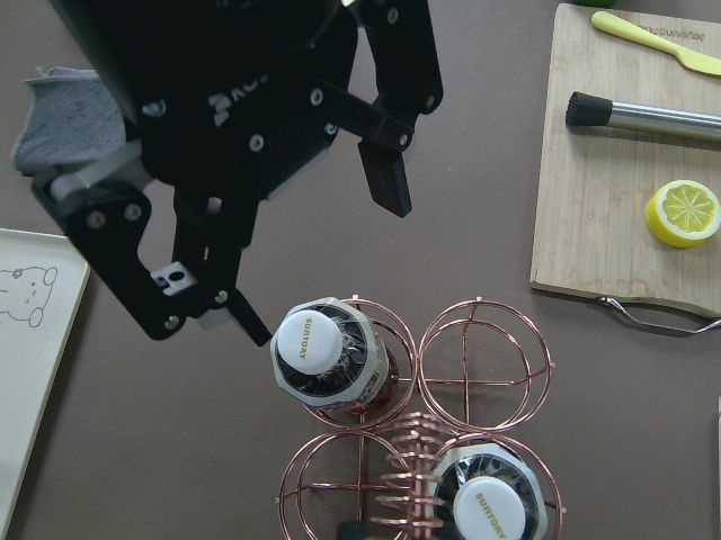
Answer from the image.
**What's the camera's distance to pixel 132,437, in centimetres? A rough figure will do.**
45

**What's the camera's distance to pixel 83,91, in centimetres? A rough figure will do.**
56

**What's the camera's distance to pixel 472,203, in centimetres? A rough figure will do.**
52

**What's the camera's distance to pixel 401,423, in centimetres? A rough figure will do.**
44

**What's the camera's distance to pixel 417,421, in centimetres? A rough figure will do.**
43

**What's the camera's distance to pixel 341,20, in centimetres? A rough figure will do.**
16

